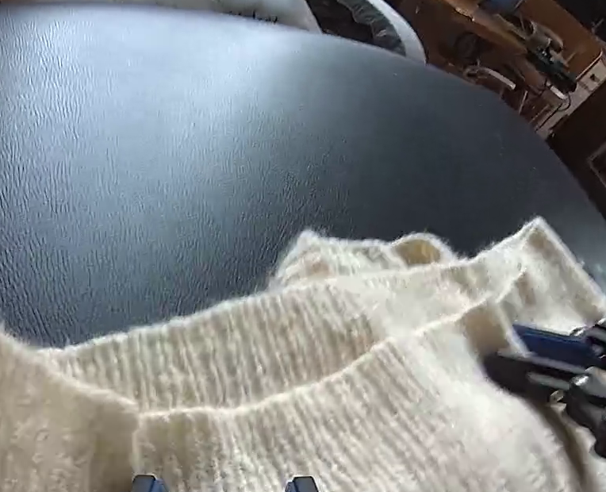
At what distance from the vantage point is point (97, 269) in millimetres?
174

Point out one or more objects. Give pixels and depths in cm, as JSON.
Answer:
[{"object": "cream sweater", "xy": [408, 467], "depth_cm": 14.5}, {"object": "black padded table", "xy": [74, 163], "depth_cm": 20.4}]

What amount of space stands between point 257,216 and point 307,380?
0.326 ft

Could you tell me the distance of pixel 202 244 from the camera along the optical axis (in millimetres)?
204

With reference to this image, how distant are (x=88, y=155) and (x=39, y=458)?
151mm

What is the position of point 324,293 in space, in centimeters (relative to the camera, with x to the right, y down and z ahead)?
(0.8, 1.7, 17.6)

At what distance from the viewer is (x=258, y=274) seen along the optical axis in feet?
0.677

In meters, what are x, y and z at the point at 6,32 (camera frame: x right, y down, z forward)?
(-0.178, -0.151, 0.253)

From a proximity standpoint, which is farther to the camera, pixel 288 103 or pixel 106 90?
pixel 288 103

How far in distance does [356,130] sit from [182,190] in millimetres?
157

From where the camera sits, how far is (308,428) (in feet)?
0.454

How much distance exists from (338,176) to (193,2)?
19.04 inches

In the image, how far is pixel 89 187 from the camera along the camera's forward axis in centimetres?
19.8

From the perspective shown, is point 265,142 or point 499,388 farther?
point 265,142

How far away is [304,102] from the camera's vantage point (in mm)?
327

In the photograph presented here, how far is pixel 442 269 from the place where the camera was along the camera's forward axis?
0.241m

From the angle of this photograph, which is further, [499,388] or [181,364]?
[499,388]

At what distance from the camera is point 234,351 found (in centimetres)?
14.7
